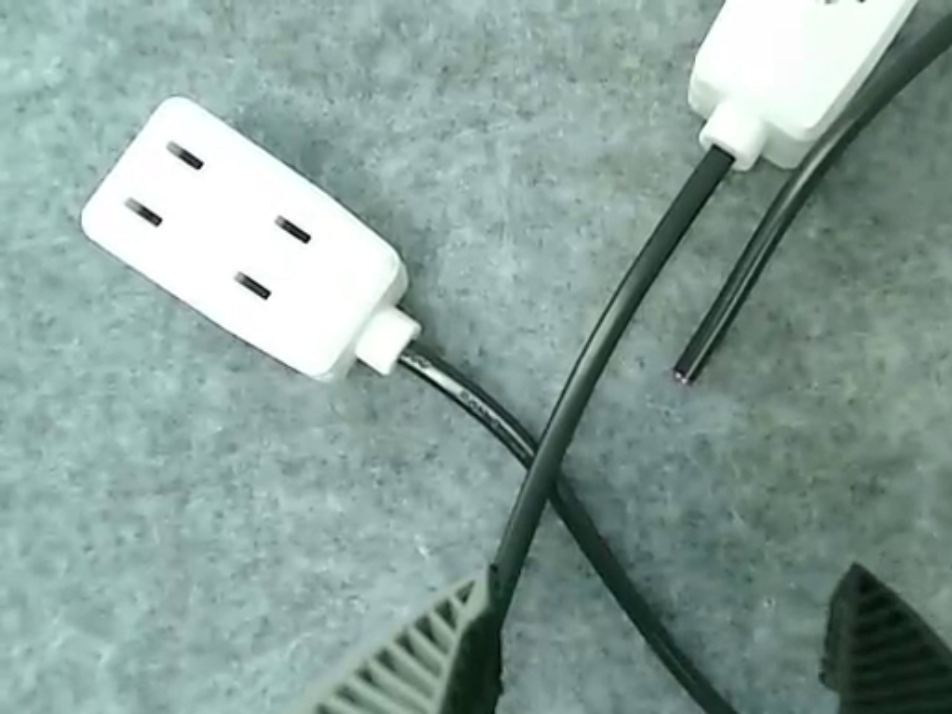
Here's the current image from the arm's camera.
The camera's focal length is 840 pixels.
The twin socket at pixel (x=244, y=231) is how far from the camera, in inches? 4.8 in
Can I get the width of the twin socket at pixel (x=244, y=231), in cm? 2.5 cm
